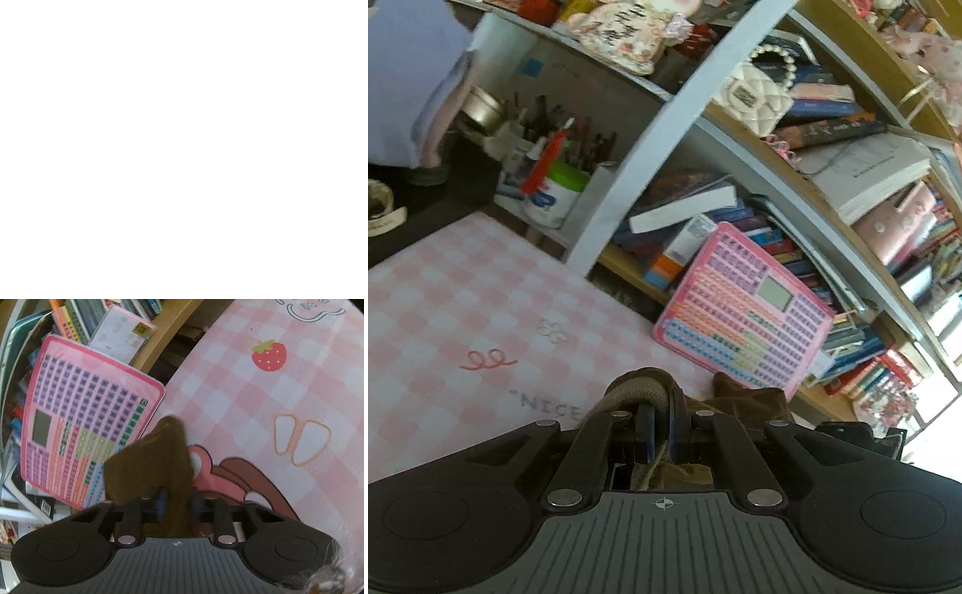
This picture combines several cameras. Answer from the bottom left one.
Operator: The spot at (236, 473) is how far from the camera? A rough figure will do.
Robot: 0.14 m
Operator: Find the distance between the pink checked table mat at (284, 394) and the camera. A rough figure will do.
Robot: 0.11 m
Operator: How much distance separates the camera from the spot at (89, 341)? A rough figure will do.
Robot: 0.19 m
